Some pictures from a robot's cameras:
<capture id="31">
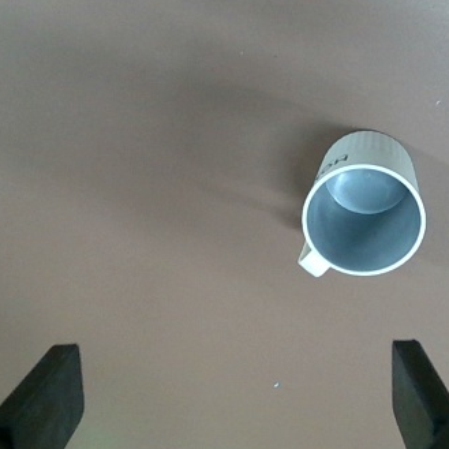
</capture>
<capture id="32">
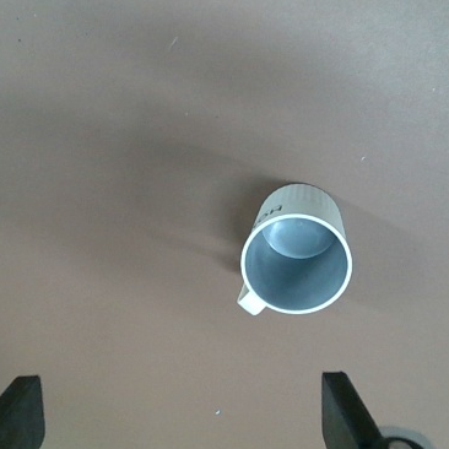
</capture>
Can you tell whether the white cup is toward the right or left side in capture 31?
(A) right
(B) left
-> A
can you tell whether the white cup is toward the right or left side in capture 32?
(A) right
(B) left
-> A
